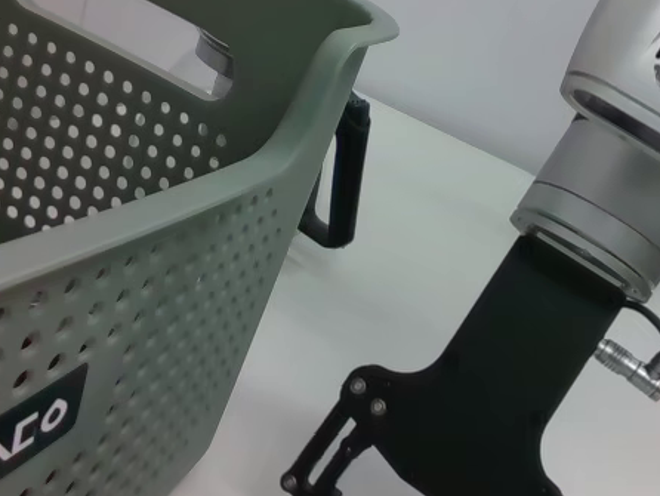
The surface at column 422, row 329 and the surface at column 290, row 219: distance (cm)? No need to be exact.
around 24 centimetres
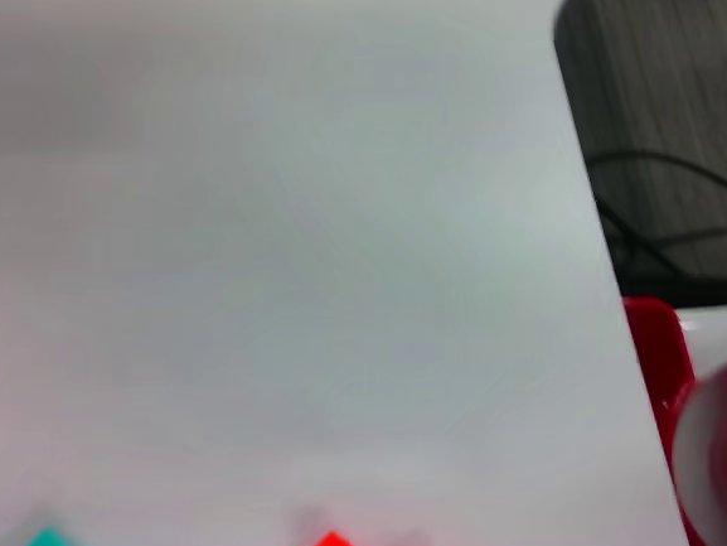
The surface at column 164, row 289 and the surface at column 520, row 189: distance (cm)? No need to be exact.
around 15 centimetres
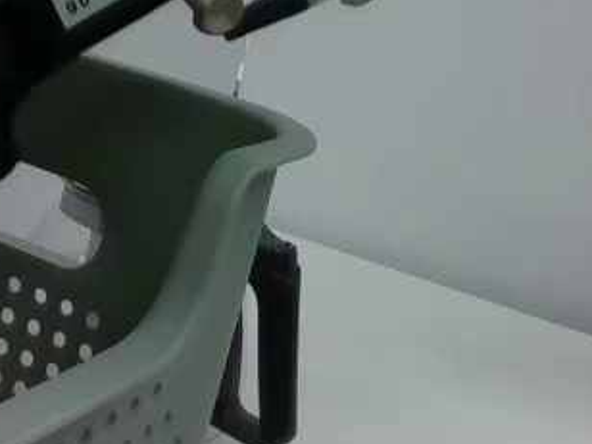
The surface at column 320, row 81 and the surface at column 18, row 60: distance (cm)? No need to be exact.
around 67 centimetres
